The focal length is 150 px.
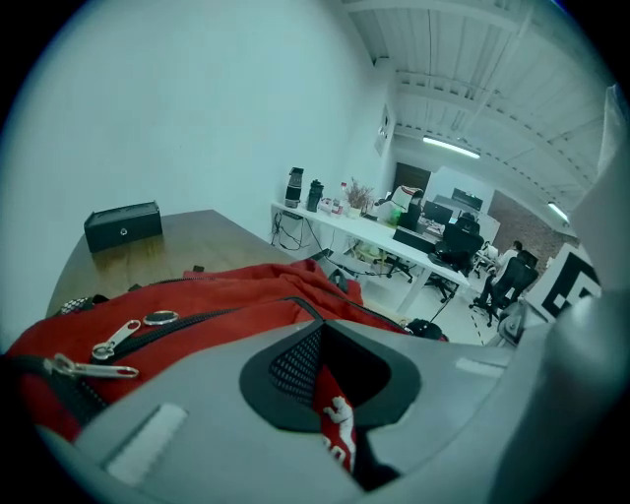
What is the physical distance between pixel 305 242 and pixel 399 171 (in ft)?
14.742

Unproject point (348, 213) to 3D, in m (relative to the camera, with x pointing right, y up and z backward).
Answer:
(0.222, 0.268, -1.028)

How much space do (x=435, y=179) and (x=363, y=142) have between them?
3706 millimetres

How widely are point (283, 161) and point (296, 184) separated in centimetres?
19.8

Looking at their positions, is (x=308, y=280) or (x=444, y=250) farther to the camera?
(x=444, y=250)

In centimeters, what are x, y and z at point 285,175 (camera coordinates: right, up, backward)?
(-21.2, 49.9, -91.5)

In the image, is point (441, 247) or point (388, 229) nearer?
point (441, 247)

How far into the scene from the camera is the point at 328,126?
1.006 meters

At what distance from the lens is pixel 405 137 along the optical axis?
111.85 inches

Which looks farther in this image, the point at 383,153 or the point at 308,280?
the point at 383,153

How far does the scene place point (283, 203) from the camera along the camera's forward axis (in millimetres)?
961

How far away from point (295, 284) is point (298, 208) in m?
0.768

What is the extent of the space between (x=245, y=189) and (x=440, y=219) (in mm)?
3590

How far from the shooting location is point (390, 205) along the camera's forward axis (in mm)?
1682

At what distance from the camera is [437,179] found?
337.6cm

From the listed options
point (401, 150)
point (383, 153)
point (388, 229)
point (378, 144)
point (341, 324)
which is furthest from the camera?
point (401, 150)

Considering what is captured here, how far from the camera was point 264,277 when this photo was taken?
246mm

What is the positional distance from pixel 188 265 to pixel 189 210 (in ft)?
1.437

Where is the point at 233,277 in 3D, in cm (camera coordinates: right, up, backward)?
(-14.0, -4.4, -22.6)

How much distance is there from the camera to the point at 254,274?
241 millimetres

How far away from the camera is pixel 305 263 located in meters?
0.343

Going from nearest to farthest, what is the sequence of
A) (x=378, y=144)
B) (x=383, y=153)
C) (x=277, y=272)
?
(x=277, y=272)
(x=378, y=144)
(x=383, y=153)

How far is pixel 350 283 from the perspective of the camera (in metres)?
0.308
